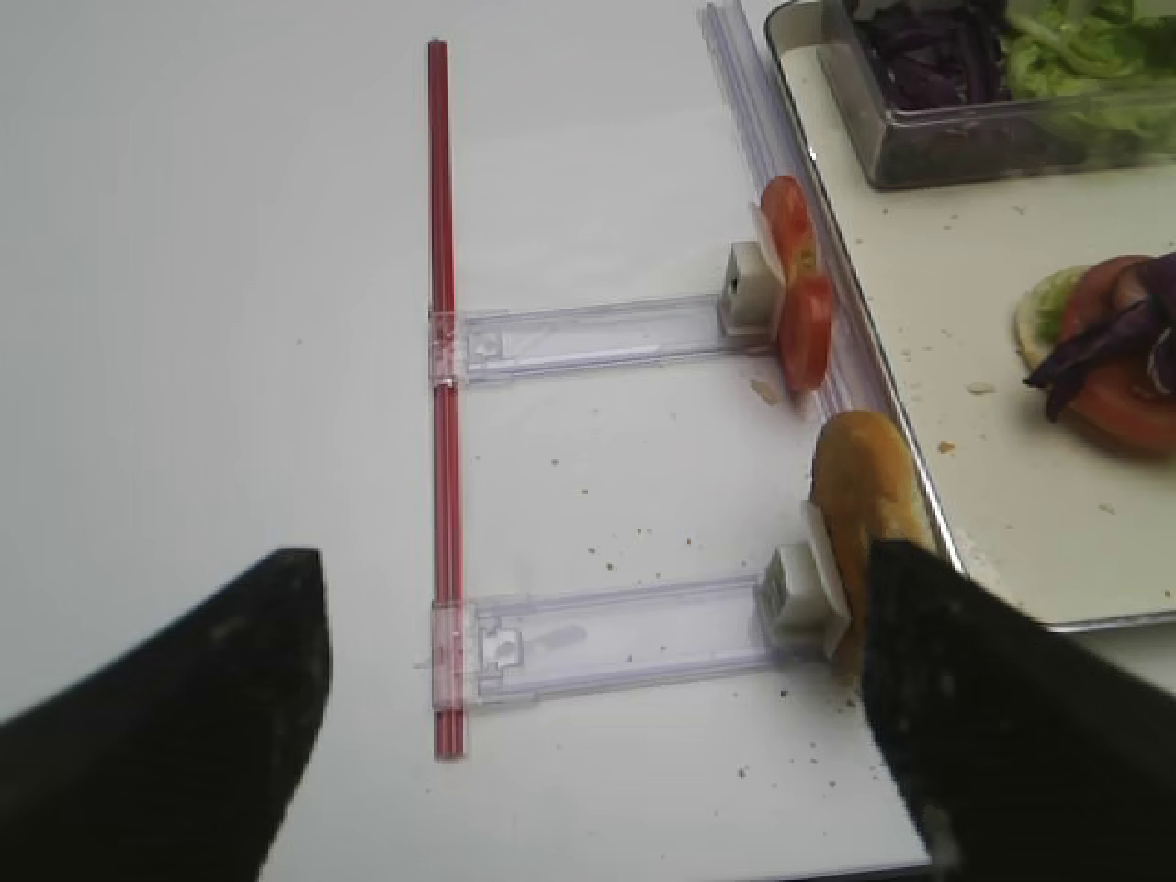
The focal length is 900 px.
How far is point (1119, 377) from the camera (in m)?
0.351
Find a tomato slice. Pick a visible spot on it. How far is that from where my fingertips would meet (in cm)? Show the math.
Where the fingertips would meet: at (597, 606), depth ≈ 12.1 cm
Tomato slice: at (805, 316), depth ≈ 35.0 cm
Forward = object depth − fingertip depth = 35.0 − 12.1 = 22.9 cm
Right of the fingertips ≈ 8.3 cm
Down from the fingertips ≈ -6.0 cm
Straight-line distance = √(forward² + right² + down²) = √(22.9² + 8.3² + (-6.0)²) = 25.1 cm
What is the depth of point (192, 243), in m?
0.445
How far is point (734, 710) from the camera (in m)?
0.317
